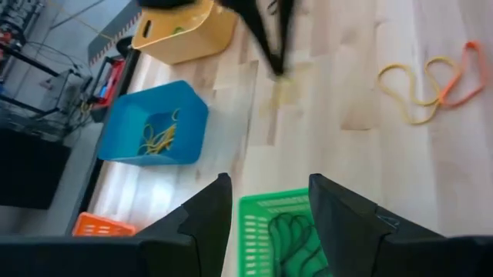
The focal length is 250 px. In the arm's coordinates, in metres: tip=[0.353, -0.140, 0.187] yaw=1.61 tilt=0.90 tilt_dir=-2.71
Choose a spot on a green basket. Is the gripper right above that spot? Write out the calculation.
Green basket: pixel (263, 206)
Going straight down, the gripper lands at: (340, 231)
Offset right in the image ≈ -0.076 m
Offset up in the image ≈ 0.027 m
Image right, in the arm's axes = (cos(yaw), sin(yaw)) = (cos(1.61), sin(1.61)) = (-0.039, 0.999)
Image up, in the arm's axes = (-sin(yaw), cos(yaw)) = (-0.999, -0.039)
Move = offset right × image right + offset up × image up = -0.076 × (-0.039, 0.999) + 0.027 × (-0.999, -0.039) = (-0.024, -0.077) m
New position = tip + move = (0.353, -0.140) + (-0.024, -0.077) = (0.329, -0.217) m
Distance to move = √((-0.024)² + (-0.077)²) = 0.081 m
Lined up (within 0.02 m)? 0.081 ≥ 0.02, so no
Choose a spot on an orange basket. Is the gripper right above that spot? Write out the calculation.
Orange basket: pixel (93, 225)
Going straight down, the gripper lands at: (340, 231)
Offset right in the image ≈ -0.396 m
Offset up in the image ≈ 0.027 m
Image right, in the arm's axes = (cos(yaw), sin(yaw)) = (cos(1.61), sin(1.61)) = (-0.039, 0.999)
Image up, in the arm's axes = (-sin(yaw), cos(yaw)) = (-0.999, -0.039)
Move = offset right × image right + offset up × image up = -0.396 × (-0.039, 0.999) + 0.027 × (-0.999, -0.039) = (-0.012, -0.397) m
New position = tip + move = (0.353, -0.140) + (-0.012, -0.397) = (0.341, -0.537) m
Distance to move = √((-0.012)² + (-0.397)²) = 0.397 m
Lined up (within 0.02 m)? 0.397 ≥ 0.02, so no
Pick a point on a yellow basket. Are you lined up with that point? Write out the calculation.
Yellow basket: pixel (186, 34)
Going straight down, the gripper lands at: (340, 231)
Offset right in the image ≈ -0.187 m
Offset up in the image ≈ 0.316 m
Image right, in the arm's axes = (cos(yaw), sin(yaw)) = (cos(1.61), sin(1.61)) = (-0.039, 0.999)
Image up, in the arm's axes = (-sin(yaw), cos(yaw)) = (-0.999, -0.039)
Move = offset right × image right + offset up × image up = -0.187 × (-0.039, 0.999) + 0.316 × (-0.999, -0.039) = (-0.308, -0.199) m
New position = tip + move = (0.353, -0.140) + (-0.308, -0.199) = (0.045, -0.339) m
Distance to move = √((-0.308)² + (-0.199)²) = 0.367 m
Lined up (within 0.02 m)? 0.367 ≥ 0.02, so no
